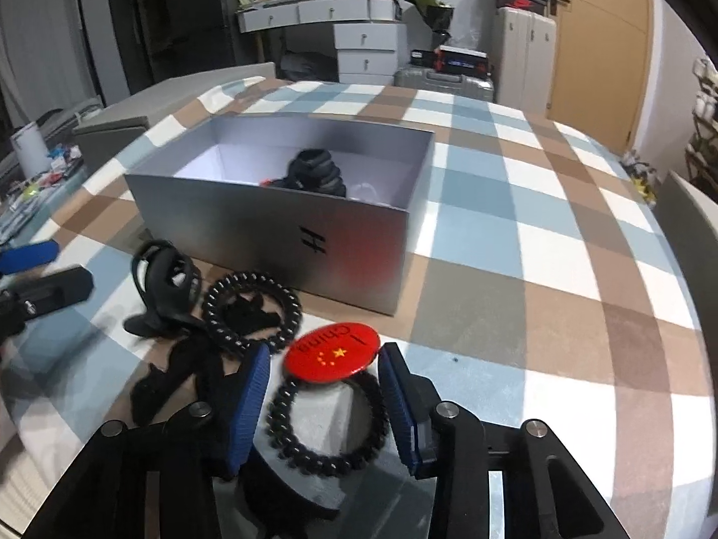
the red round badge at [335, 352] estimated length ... 0.04 m
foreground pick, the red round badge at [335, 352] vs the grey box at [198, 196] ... the red round badge
